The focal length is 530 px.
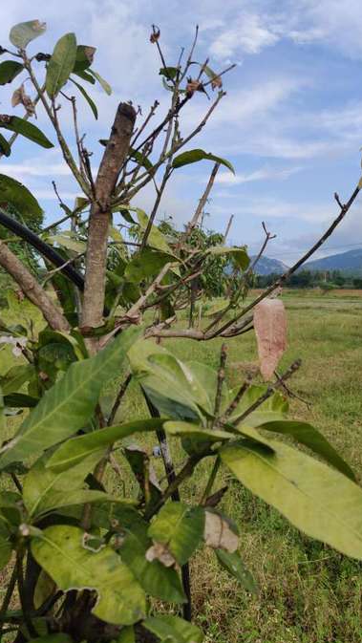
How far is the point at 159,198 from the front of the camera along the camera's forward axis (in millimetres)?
708

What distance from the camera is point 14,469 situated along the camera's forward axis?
571 mm

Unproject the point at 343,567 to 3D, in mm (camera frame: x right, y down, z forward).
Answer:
(653, 987, 2122)

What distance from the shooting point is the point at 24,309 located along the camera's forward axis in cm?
78

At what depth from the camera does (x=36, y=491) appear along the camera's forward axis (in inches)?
17.2

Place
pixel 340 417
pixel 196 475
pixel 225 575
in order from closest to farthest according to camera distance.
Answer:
1. pixel 225 575
2. pixel 196 475
3. pixel 340 417

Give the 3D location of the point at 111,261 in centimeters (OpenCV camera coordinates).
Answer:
(-20, -17, 152)

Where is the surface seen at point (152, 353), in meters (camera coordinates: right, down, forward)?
(-0.02, 0.03, 0.44)

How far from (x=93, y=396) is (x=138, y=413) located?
11.9ft

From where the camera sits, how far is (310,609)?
1.88 meters

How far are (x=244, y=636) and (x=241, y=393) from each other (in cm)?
165

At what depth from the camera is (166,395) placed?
1.33 feet

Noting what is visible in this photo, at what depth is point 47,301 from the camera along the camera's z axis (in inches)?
24.6

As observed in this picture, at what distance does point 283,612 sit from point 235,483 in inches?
39.2

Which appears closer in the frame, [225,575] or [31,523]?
[31,523]

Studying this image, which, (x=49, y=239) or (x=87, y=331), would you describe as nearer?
(x=87, y=331)

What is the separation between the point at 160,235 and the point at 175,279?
1.37ft

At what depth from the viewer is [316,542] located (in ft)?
7.61

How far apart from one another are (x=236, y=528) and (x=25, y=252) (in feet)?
1.70

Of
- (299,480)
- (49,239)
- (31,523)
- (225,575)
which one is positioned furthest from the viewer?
(225,575)

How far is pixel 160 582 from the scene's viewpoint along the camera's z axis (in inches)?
14.9

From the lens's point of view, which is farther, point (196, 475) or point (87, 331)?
point (196, 475)

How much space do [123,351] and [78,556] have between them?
16cm
